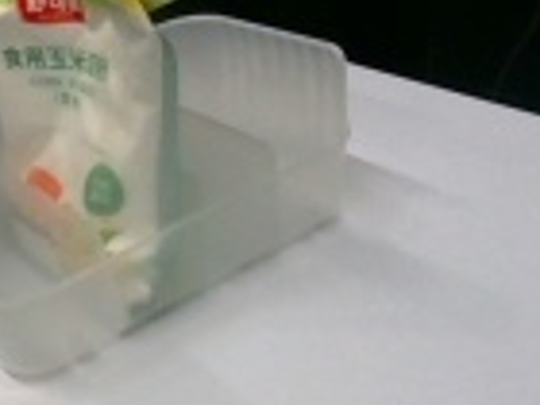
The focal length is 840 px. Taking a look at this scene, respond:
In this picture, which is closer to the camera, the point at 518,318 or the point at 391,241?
the point at 518,318

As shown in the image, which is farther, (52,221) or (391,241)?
(391,241)

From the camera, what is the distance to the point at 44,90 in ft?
1.339

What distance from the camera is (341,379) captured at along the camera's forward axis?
367 mm

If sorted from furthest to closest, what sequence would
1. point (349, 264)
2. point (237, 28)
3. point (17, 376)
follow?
point (237, 28) → point (349, 264) → point (17, 376)

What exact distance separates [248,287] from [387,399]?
0.341 feet

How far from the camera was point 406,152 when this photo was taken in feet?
1.798

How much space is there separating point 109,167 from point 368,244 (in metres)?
0.153

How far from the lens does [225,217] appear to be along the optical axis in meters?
0.411

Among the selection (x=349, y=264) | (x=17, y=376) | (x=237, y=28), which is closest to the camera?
(x=17, y=376)

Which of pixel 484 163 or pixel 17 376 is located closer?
pixel 17 376

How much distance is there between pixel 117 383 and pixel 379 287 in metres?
0.139

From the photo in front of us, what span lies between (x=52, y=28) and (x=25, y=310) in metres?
0.134

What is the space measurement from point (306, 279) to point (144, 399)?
113 millimetres

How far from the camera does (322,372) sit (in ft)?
1.217

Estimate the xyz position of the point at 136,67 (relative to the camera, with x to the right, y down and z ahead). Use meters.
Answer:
(-0.058, -0.058, 0.360)

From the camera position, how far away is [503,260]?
44.0 centimetres

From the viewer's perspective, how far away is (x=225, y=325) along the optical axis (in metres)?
0.404

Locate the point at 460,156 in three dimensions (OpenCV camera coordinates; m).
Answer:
(0.115, -0.028, 0.539)

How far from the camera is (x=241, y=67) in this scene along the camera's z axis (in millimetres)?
513

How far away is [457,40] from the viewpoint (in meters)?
1.817

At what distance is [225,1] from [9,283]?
1.221 m

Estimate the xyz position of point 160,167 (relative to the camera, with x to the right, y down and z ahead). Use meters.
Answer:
(-0.051, -0.016, 0.384)
